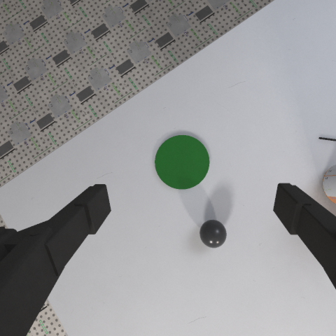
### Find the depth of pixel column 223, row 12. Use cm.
99.3 cm

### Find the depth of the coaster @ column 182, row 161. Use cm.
30.3 cm

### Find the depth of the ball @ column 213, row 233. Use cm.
25.3 cm

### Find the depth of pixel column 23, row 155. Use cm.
108.4 cm

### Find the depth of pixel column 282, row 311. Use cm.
26.6 cm

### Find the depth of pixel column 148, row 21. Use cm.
105.0 cm

